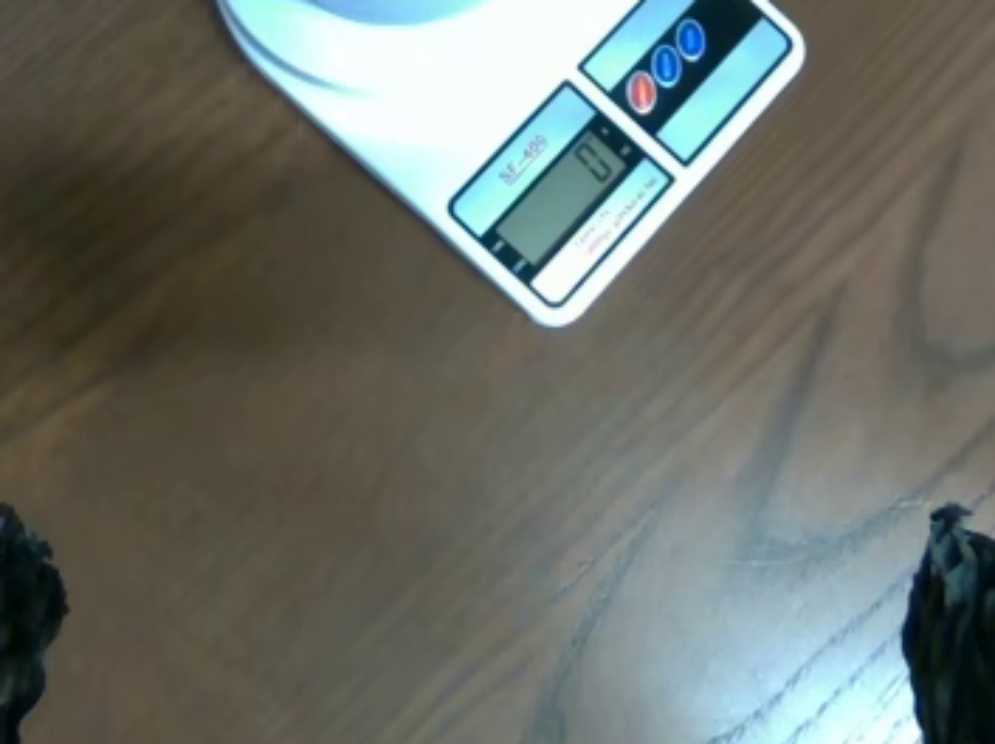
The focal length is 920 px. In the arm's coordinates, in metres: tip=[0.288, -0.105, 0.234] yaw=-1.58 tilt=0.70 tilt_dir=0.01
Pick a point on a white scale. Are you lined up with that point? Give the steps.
White scale: pixel (542, 114)
Going straight down, the gripper lands at: (494, 514)
Offset right in the picture ≈ 0.018 m
Offset up in the picture ≈ 0.143 m
Picture right, in the arm's axes = (cos(yaw), sin(yaw)) = (cos(-1.58), sin(-1.58)) = (-0.009, -1.000)
Picture up, in the arm's axes = (-sin(yaw), cos(yaw)) = (1.000, -0.009)
Move = offset right × picture right + offset up × picture up = 0.018 × (-0.009, -1.000) + 0.143 × (1.000, -0.009) = (0.143, -0.019) m
Goal = tip + move = (0.288, -0.105) + (0.143, -0.019) = (0.431, -0.124) m
Distance to move = √(0.143² + (-0.019)²) = 0.144 m
Lined up (within 0.02 m)? 0.144 ≥ 0.02, so no
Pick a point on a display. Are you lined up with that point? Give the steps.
Display: pixel (584, 173)
Going straight down, the gripper lands at: (494, 514)
Offset right in the picture ≈ 0.033 m
Offset up in the picture ≈ 0.122 m
Picture right, in the arm's axes = (cos(yaw), sin(yaw)) = (cos(-1.58), sin(-1.58)) = (-0.009, -1.000)
Picture up, in the arm's axes = (-sin(yaw), cos(yaw)) = (1.000, -0.009)
Move = offset right × picture right + offset up × picture up = 0.033 × (-0.009, -1.000) + 0.122 × (1.000, -0.009) = (0.122, -0.034) m
Goal = tip + move = (0.288, -0.105) + (0.122, -0.034) = (0.410, -0.139) m
Distance to move = √(0.122² + (-0.034)²) = 0.127 m
Lined up (within 0.02 m)? 0.127 ≥ 0.02, so no
